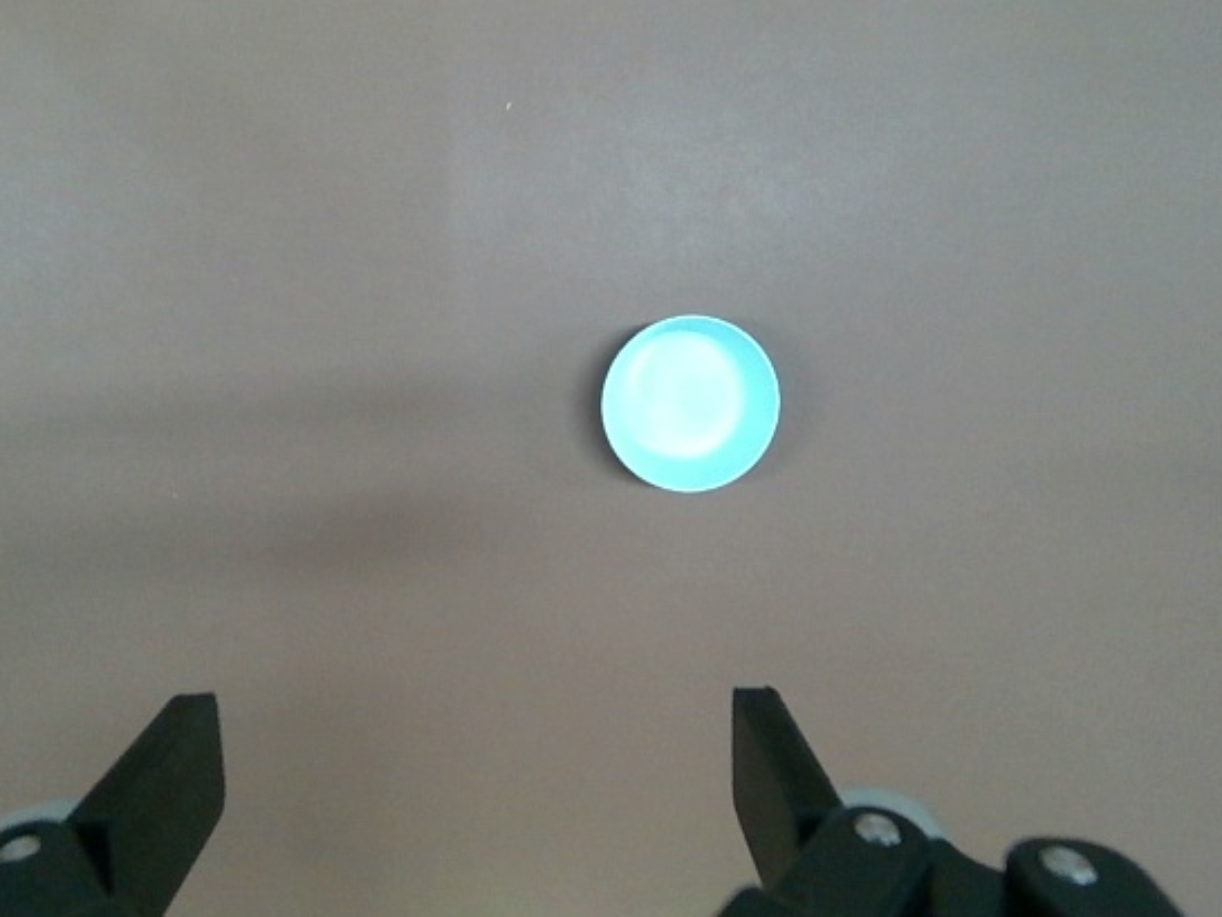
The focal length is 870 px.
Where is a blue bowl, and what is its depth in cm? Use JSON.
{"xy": [689, 404], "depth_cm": 62.4}
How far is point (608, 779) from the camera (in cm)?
67.2
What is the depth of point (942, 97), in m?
0.600
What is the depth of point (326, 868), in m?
0.687
